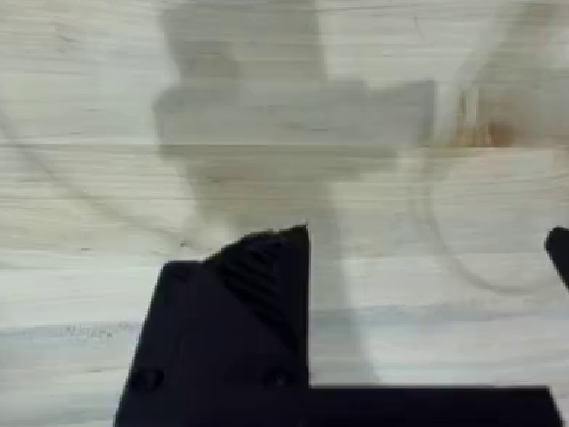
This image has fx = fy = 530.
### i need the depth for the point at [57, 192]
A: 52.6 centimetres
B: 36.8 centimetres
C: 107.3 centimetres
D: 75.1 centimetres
B: 36.8 centimetres

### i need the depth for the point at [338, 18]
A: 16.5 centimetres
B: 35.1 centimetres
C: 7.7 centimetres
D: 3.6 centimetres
B: 35.1 centimetres

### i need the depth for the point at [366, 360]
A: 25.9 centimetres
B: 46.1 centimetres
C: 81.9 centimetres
B: 46.1 centimetres

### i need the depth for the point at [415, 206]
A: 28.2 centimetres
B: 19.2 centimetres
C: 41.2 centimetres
C: 41.2 centimetres

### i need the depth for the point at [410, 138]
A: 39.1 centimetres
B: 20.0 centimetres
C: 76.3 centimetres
A: 39.1 centimetres

